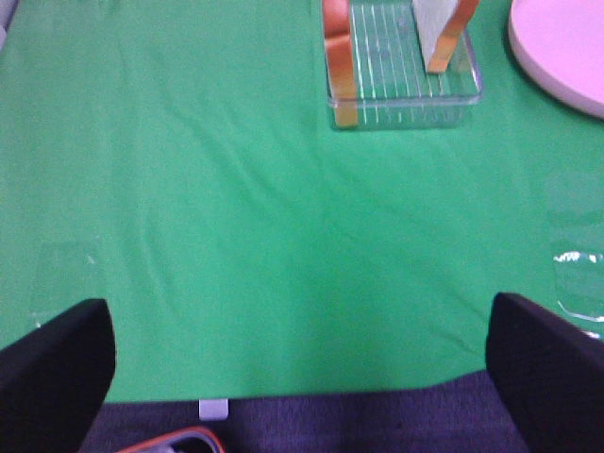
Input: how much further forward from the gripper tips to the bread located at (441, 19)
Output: About 347 millimeters, forward only.
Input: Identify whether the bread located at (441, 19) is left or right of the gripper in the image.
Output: Easy: right.
